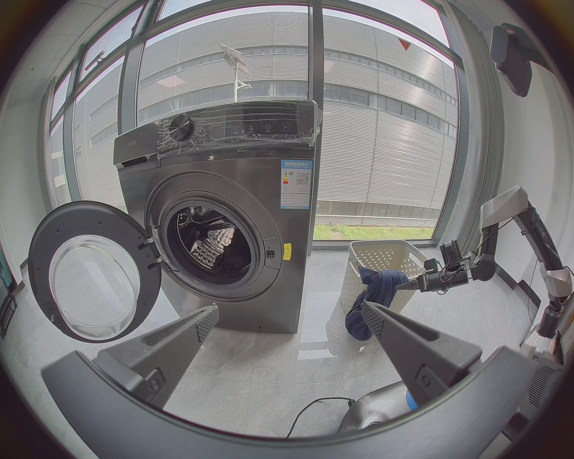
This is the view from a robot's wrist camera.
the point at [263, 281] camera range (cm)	47
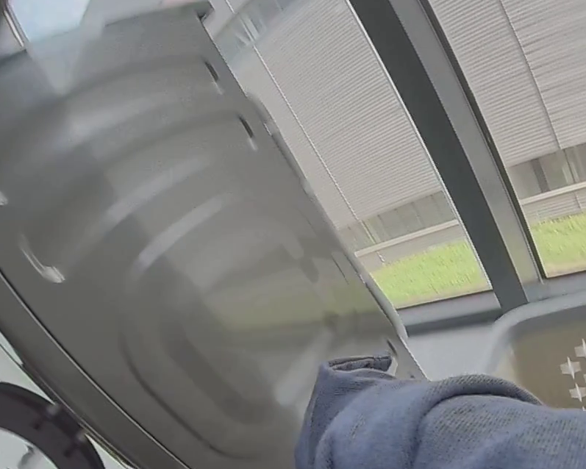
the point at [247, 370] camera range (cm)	41
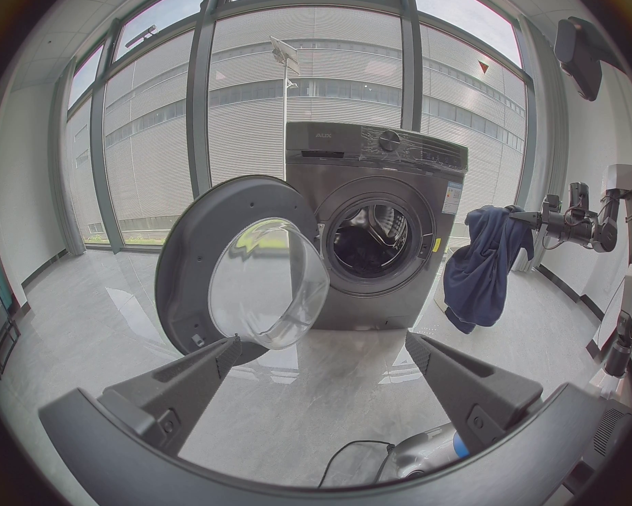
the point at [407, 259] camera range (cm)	61
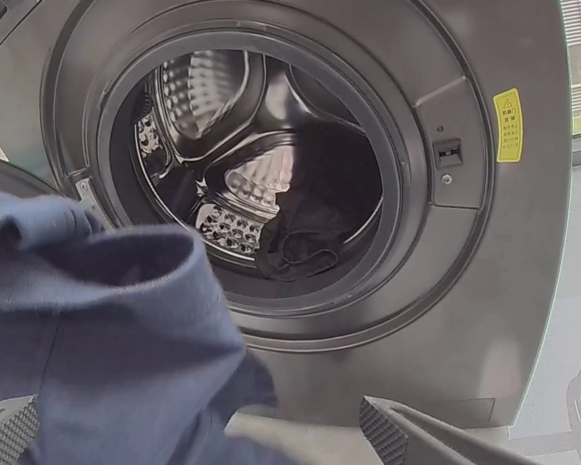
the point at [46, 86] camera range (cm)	28
